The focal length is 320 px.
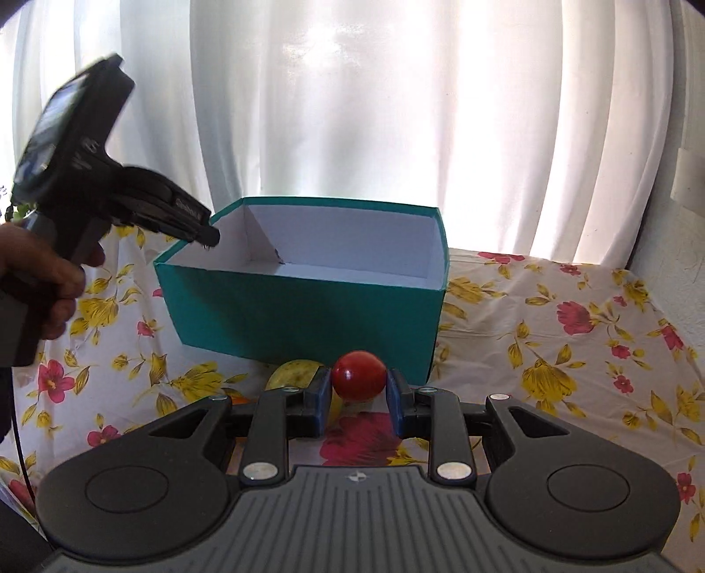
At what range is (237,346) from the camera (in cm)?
32.4

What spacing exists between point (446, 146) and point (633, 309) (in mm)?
413

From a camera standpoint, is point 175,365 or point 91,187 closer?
point 91,187

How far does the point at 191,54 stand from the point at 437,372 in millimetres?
594

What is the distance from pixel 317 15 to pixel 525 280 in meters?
0.523

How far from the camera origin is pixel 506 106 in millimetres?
394

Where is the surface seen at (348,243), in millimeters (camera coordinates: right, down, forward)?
(-12, -75, 461)

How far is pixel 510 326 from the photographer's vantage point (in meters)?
0.375

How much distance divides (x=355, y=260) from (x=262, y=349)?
0.210 meters

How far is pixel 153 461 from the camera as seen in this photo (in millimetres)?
50

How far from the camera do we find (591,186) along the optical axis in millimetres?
429

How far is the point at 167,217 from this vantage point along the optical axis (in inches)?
6.73

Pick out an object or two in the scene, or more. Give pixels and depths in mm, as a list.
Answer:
- floral cloth (551, 353): 337 mm
- yellow-green fruit (293, 373): 243 mm
- red tomato-like fruit (358, 375): 132 mm
- teal box (304, 322): 284 mm

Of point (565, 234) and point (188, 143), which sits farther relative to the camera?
point (188, 143)

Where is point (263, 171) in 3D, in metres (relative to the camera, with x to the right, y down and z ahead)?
(-0.160, -0.213, 0.518)

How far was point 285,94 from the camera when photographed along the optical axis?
17.19 inches

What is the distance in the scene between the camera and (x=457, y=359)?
1.093 ft
